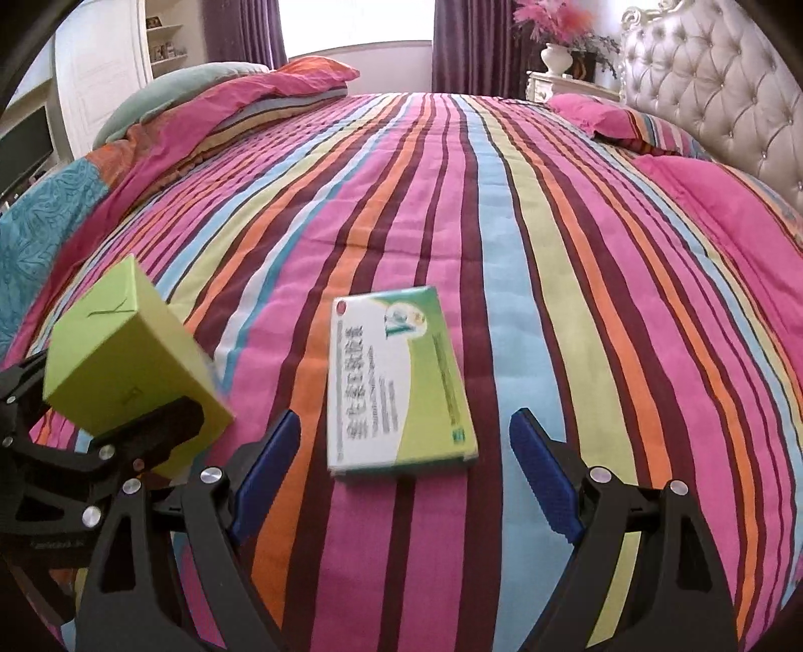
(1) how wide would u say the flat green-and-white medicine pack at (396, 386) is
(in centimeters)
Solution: 5 cm.
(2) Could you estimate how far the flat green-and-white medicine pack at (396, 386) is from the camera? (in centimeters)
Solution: 11 cm.
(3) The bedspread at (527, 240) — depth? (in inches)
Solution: 8 in.
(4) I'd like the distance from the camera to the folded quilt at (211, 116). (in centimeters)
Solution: 44 cm.
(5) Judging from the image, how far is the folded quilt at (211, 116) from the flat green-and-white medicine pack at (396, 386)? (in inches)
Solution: 28 in.
